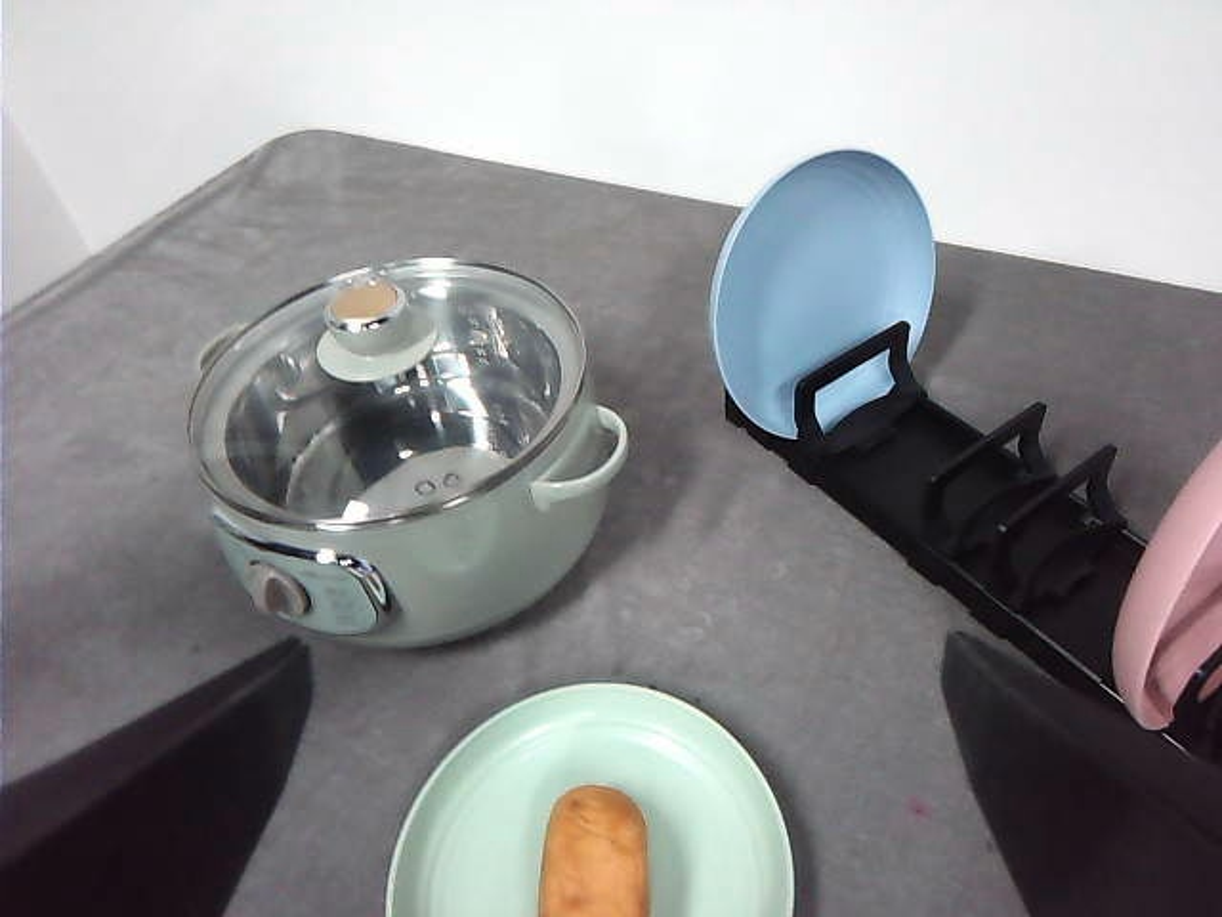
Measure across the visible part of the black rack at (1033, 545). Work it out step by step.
Actual span ≈ 13.3 cm
Edge pixels: (915, 569), (1045, 406)
Apparent span = √((1045 - 915)² + (569 - 406)²) = 208 px
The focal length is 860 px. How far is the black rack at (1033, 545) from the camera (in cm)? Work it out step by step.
Depth = focal length · actual span / apparent span = 860 · 13.3 / 208 = 55.0 cm
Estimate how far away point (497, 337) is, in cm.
59.9
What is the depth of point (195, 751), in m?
0.092
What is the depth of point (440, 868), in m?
0.451
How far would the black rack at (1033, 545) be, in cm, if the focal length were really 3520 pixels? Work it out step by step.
Depth = focal length · actual span / apparent span = 3520 · 13.3 / 208 = 225.1 cm
